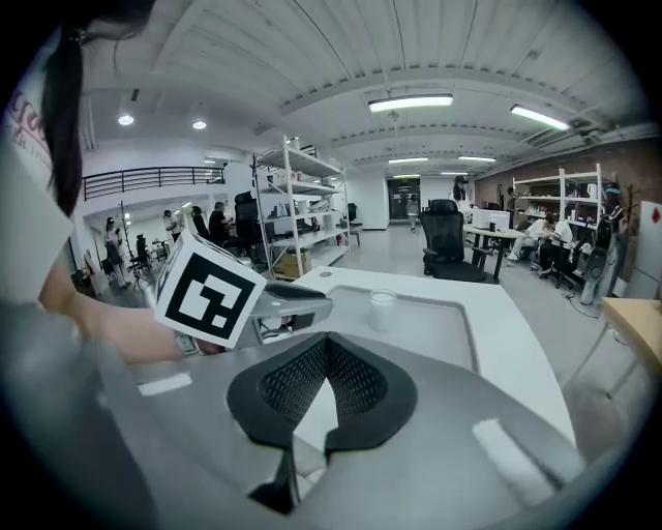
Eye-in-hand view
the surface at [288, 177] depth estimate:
149 cm
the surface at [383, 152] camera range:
406 cm
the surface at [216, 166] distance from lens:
539 cm
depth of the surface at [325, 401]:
18 cm
